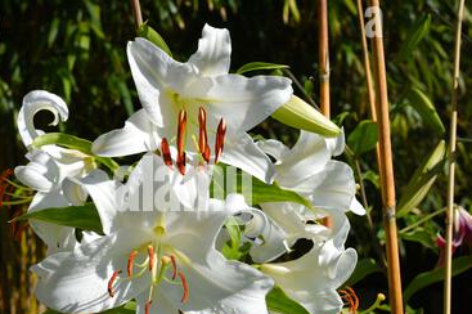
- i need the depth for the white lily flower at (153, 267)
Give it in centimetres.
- 110.0 centimetres from the camera.
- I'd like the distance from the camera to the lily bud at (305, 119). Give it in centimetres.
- The depth is 115.6 centimetres.
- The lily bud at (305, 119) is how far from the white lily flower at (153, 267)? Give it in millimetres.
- My estimate is 192 millimetres.
